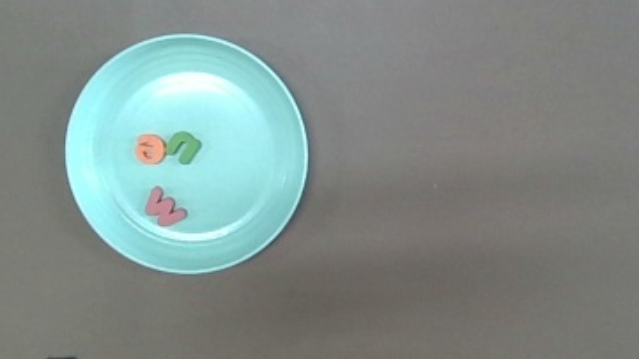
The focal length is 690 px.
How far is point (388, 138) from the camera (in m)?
0.585
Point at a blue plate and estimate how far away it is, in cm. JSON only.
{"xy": [184, 135], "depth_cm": 58.0}
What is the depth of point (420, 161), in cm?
58.6
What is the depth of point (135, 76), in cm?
57.2
